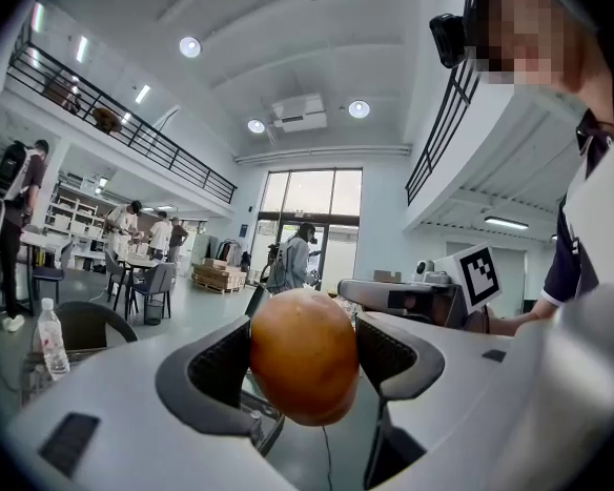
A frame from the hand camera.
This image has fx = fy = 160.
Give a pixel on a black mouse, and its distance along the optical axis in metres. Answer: Black mouse not found.
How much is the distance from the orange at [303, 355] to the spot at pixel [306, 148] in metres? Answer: Approx. 5.56 metres.
